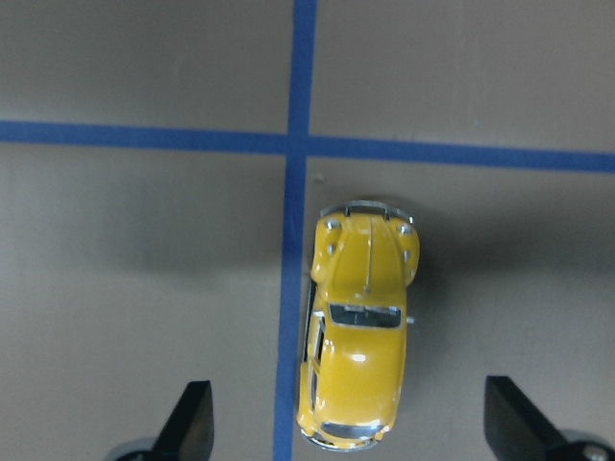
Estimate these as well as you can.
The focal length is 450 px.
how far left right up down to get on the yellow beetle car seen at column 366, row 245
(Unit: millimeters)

12 millimeters to the right, 48 millimeters up.

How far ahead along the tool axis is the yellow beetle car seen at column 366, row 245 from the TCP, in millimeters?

39 millimeters.

